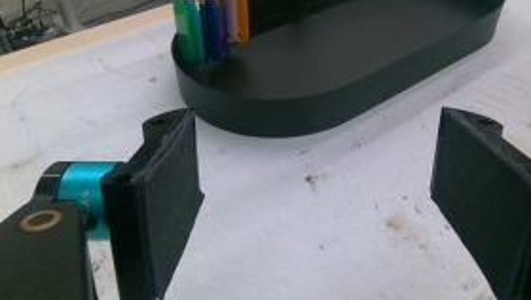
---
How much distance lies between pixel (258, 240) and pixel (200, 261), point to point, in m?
roughly 0.030m
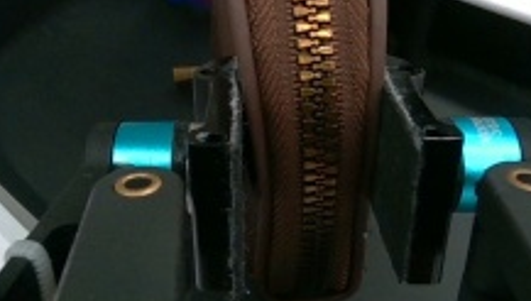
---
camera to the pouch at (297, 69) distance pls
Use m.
Close to 0.096m.
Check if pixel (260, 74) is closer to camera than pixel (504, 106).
yep
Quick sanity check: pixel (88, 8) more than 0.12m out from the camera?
yep
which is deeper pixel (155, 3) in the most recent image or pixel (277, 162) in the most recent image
My answer is pixel (155, 3) in the most recent image.
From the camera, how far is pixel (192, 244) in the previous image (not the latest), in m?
Approximately 0.206m.
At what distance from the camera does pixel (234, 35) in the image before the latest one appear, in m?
0.309m from the camera.
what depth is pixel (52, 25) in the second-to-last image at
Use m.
The camera is 1.716m from pixel (52, 25) in the second-to-last image.
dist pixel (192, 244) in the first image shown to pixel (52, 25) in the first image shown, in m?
About 1.822m apart.
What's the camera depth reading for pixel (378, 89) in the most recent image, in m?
Roughly 0.099m from the viewpoint.
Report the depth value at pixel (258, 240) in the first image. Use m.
Roughly 0.204m from the viewpoint.
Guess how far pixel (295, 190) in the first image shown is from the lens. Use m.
Around 0.226m.
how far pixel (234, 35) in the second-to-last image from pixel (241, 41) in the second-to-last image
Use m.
Close to 0.010m.
